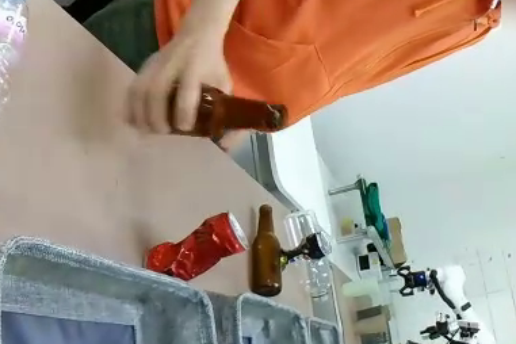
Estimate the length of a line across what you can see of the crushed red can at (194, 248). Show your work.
True size ≈ 4.5 cm
Endpoints: (188, 236), (205, 270)
Size in the image = sqrt((205 - 188)^2 + (270 - 236)^2) = 38 px
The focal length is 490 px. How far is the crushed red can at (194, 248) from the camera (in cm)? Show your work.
Distance from the camera = focal length * true size / size in the image = 490 * 4.5 / 38 = 58.0 cm
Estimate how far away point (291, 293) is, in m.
1.134
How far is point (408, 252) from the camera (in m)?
3.592
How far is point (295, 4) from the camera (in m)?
0.681
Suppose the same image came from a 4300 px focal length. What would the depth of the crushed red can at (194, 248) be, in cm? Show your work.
Distance from the camera = focal length * true size / size in the image = 4300 * 4.5 / 38 = 509.2 cm
